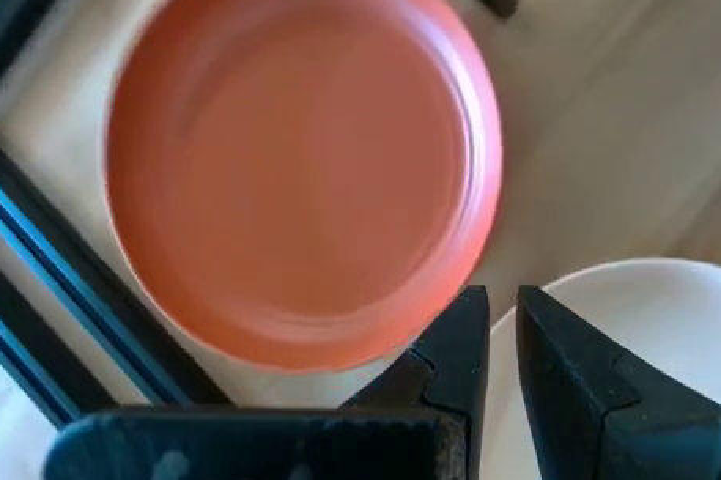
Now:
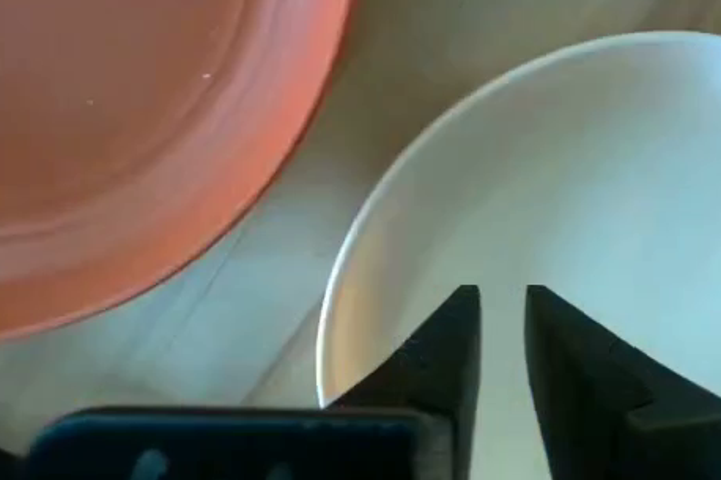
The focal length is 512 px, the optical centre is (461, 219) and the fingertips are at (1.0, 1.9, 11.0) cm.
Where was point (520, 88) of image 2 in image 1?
[577, 284]
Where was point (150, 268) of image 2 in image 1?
[377, 349]
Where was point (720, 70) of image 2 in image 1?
[718, 286]
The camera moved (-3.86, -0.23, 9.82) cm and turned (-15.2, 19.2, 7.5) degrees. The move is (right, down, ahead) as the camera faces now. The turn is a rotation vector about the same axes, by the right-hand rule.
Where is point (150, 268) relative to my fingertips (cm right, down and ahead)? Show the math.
In image 1: (377, 349)
Lens distortion: too large to triangulate
Estimated depth ≈ 11.1 cm
Right of the camera = (x − centre x) × depth ÷ focal length = (150 − 461) × 11.1 ÷ 512 = -6.7 cm
Down from the camera = (y − centre y) × depth ÷ focal length = (268 − 219) × 11.1 ÷ 512 = 1.1 cm
From the fingertips = (right, down, depth) − fingertips = (-6.7, 1.1, 11.1) − (1.0, 1.9, 11.0) = (-7.7, -0.8, 0.1) cm
Between the fingers? no
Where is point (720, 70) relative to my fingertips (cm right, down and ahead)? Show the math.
In image 1: (718, 286)
Lens distortion: small
With the camera's turn undone = (718, 286) rotated by (15.2, -19.2, -7.5) degrees = (526, 128)
Parallax in x = 526 − 720 = -194 px
Pixels from centre = 526 − 461 = 65 px
Depth = (focal length × move right − pixels from centre × move ahead) ÷ parallax = (512 × (-3.86) − 65 × 9.82) ÷ (-194) = (-1976.32 − 638.3) ÷ (-194) = -2614.62 ÷ (-194) = 13.5 cm
Right of the camera = (x − centre x) × depth ÷ focal length = (720 − 461) × 13.5 ÷ 512 = 6.8 cm
Down from the camera = (y − centre y) × depth ÷ focal length = (70 − 219) × 13.5 ÷ 512 = -3.9 cm
From the fingertips = (right, down, depth) − fingertips = (6.8, -3.9, 13.5) − (1.0, 1.9, 11.0) = (5.8, -5.8, 2.5) cm
Between the fingers? no
